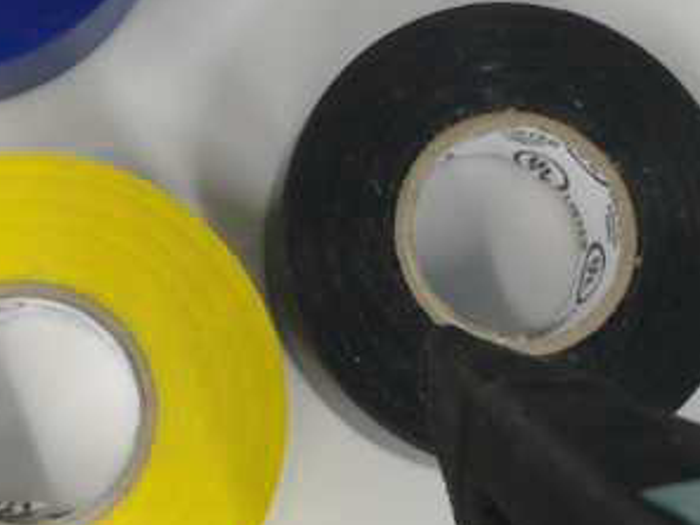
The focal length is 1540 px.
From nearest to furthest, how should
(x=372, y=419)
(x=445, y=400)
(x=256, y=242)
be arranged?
1. (x=445, y=400)
2. (x=372, y=419)
3. (x=256, y=242)

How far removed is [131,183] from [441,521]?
0.072 m

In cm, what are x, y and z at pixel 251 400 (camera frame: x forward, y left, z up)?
(21.6, 1.4, -2.0)

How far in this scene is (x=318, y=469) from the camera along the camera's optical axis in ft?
0.779

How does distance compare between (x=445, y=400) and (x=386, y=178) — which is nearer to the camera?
(x=445, y=400)

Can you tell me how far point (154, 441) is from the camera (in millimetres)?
214

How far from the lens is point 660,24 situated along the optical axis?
0.259 metres

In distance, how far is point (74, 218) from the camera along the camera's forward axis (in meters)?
0.217

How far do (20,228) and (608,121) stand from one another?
89 millimetres

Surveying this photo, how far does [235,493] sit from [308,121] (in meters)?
0.055

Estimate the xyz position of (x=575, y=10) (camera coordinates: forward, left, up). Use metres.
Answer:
(0.258, -0.037, 0.041)

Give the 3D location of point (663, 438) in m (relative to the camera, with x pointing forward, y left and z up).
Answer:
(0.114, -0.023, -0.013)

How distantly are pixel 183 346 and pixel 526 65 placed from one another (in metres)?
0.067

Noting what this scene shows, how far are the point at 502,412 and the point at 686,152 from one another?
120 millimetres

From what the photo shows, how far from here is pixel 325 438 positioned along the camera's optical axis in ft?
0.781

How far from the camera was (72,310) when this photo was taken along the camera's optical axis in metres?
0.217

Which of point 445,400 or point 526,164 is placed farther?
point 526,164

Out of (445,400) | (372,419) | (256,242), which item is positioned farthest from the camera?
(256,242)

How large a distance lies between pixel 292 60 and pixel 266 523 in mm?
74

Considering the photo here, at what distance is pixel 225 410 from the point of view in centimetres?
21.6

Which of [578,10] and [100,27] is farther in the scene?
[578,10]

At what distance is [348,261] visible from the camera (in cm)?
22.2

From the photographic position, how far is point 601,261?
236 mm
